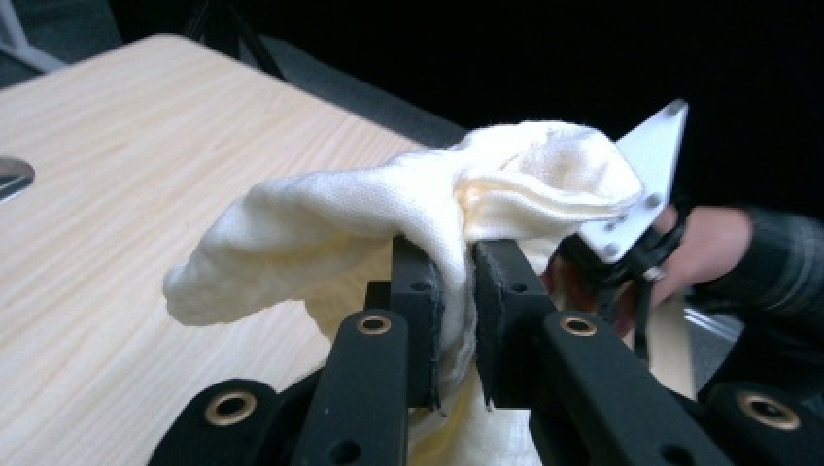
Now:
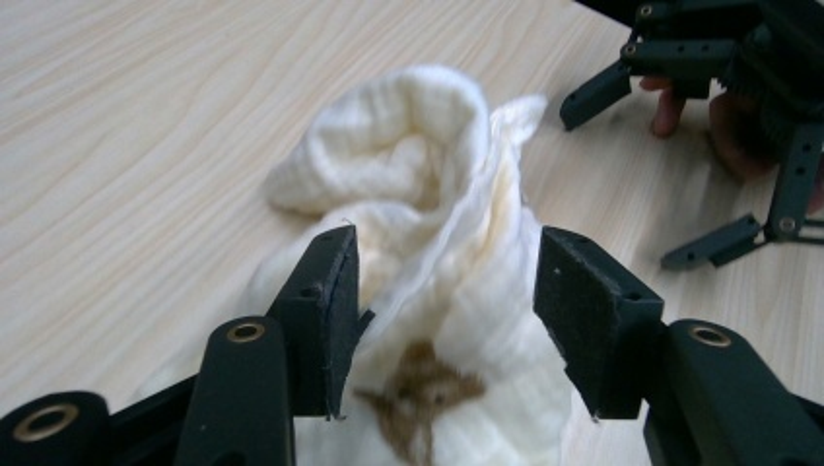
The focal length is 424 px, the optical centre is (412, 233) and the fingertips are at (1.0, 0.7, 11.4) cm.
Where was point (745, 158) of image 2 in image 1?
[581, 296]
